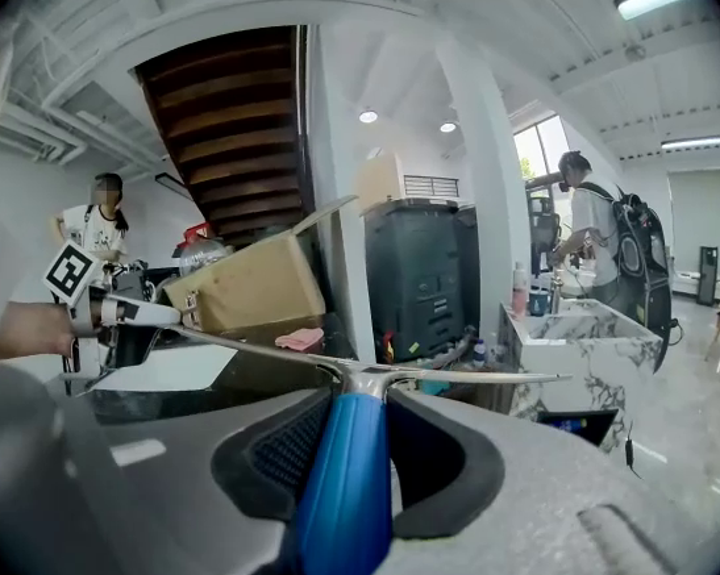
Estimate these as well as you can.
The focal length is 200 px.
**Question:** From the camera, how far is the spot at (457, 258)? [centimetres] No need to be exact.
**Answer:** 115 cm

**Question:** Could you estimate how far the spot at (428, 300) is from the camera? [centimetres] No need to be exact.
**Answer:** 107 cm

**Question:** The spot at (205, 288): less than 110 cm from camera?
**Answer:** yes

**Question:** the depth at the spot at (475, 140)? [centimetres] No need to be exact.
**Answer:** 92 cm

**Question:** Work out which of the spot at (332, 224) and the spot at (375, 149) is closer to the camera.
**Answer:** the spot at (332, 224)

**Question:** What's the range from the camera to the spot at (458, 176)? [centimetres] No need to be exact.
**Answer:** 539 cm

